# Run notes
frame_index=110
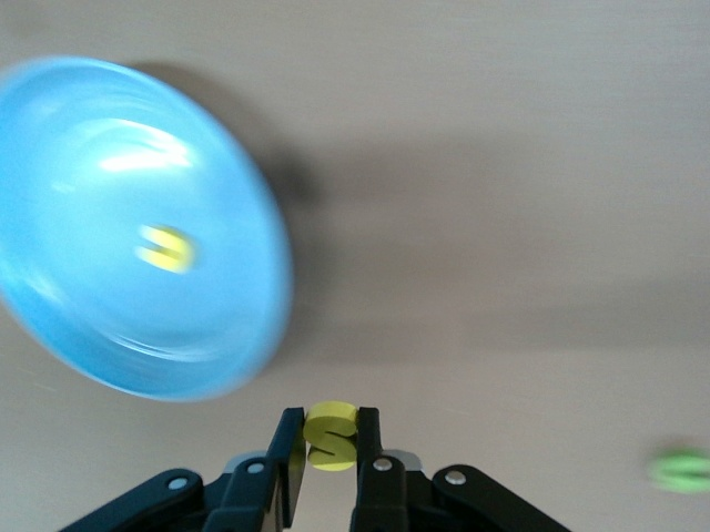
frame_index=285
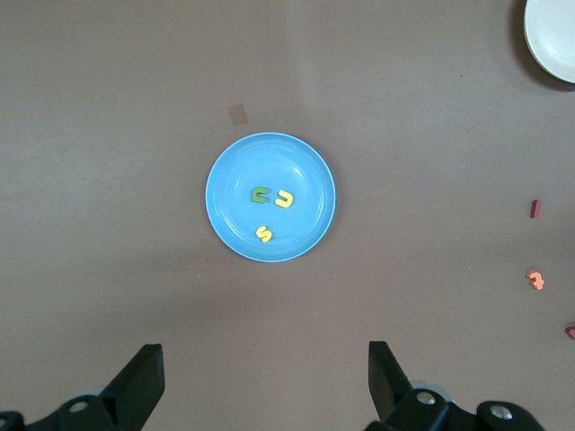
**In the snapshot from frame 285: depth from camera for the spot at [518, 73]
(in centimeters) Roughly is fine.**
Approx. 52 centimetres

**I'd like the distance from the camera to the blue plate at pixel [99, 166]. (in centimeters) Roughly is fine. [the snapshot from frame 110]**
Approx. 24 centimetres

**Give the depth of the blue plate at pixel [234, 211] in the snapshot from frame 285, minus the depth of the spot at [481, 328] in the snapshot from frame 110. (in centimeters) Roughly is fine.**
31 centimetres

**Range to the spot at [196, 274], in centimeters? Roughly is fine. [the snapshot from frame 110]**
Approx. 26 centimetres

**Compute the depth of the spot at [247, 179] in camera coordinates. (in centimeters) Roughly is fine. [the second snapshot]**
Approx. 54 centimetres

